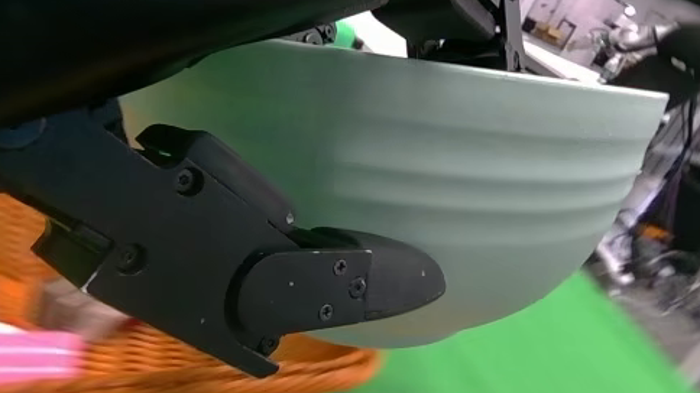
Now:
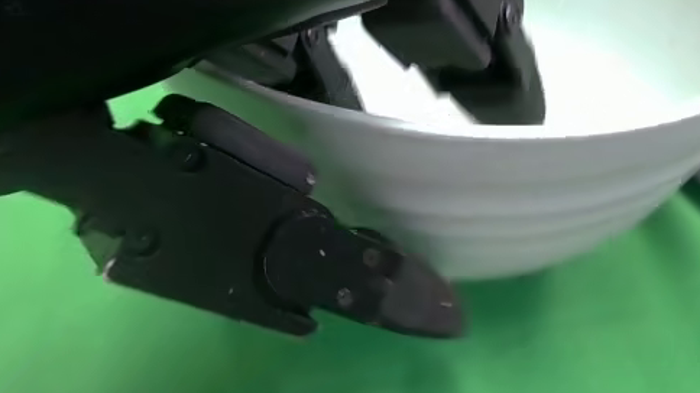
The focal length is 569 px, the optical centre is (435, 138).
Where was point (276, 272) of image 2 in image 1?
on the gripper
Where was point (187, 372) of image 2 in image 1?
out of view
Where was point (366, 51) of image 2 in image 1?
out of view
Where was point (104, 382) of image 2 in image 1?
out of view
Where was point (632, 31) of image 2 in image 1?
out of view
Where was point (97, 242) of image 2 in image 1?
on the gripper
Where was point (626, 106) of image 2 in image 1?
out of view
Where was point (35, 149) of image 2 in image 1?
on the gripper
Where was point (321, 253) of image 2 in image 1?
on the gripper
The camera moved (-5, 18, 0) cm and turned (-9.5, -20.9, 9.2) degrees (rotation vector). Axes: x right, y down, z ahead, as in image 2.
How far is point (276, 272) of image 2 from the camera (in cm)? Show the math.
In image 1: it moves with the camera, so can't triangulate
Depth ~ 10.0 cm
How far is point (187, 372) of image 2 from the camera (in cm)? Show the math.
In image 1: out of view, so can't triangulate
Depth ~ 15.7 cm
